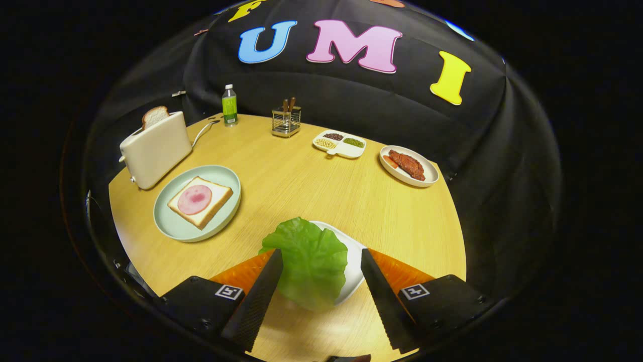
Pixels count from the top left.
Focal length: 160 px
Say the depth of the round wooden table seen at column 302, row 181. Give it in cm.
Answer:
36.8 cm
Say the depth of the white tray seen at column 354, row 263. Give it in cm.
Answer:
23.2 cm
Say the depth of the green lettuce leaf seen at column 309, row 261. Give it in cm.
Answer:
17.7 cm
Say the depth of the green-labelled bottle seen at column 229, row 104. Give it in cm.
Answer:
49.8 cm
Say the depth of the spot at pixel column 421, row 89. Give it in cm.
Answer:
44.7 cm
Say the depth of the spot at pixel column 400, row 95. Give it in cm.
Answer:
49.9 cm
